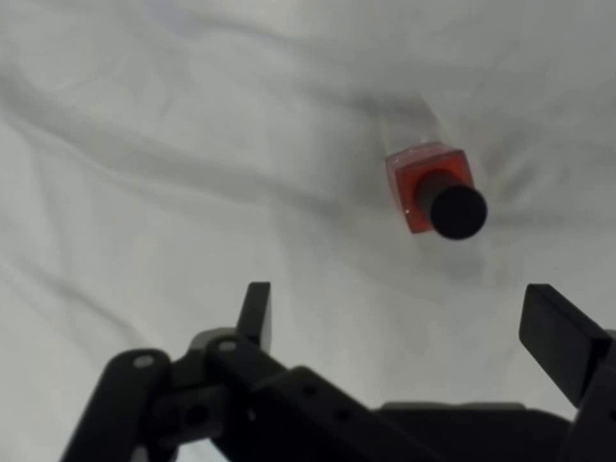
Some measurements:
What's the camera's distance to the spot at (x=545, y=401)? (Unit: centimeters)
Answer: ~24.3 cm
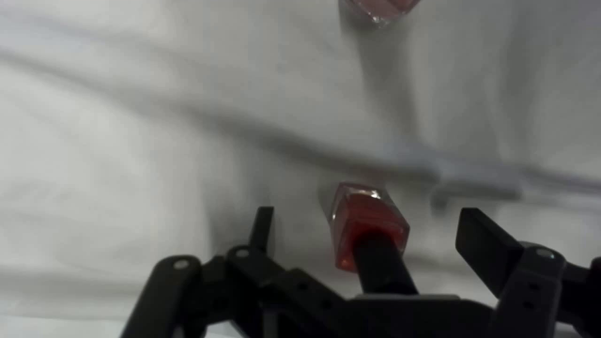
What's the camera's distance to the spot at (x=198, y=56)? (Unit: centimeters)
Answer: ~16.2 cm
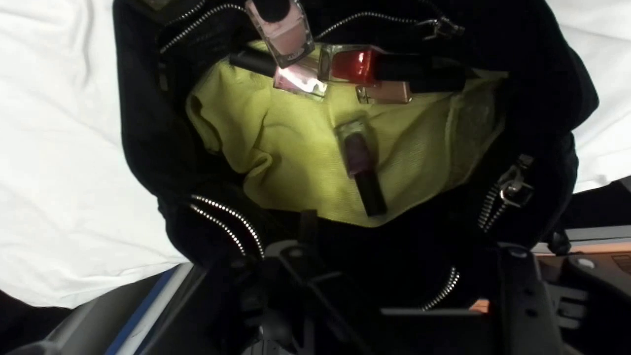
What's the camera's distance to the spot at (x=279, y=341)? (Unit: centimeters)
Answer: ~9.8 cm
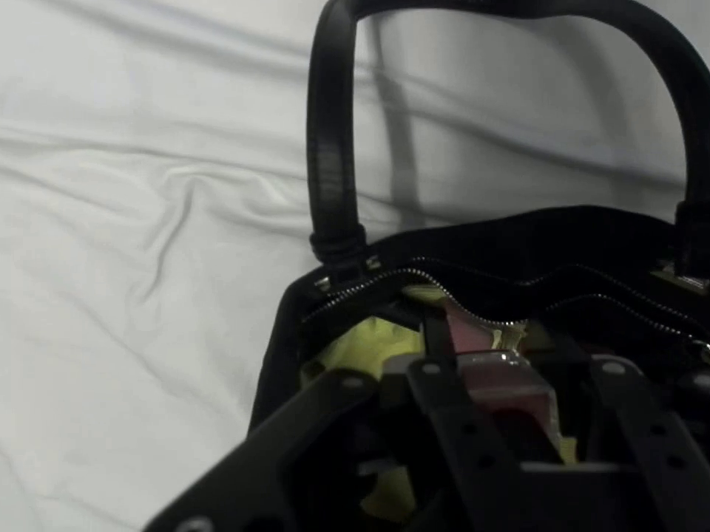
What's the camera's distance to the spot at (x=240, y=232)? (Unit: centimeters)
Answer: ~36.3 cm
